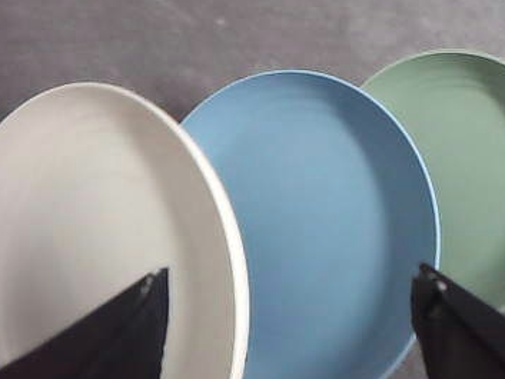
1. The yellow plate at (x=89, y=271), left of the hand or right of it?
Left
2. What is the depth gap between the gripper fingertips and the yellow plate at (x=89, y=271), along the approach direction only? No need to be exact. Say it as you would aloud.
Eighteen centimetres
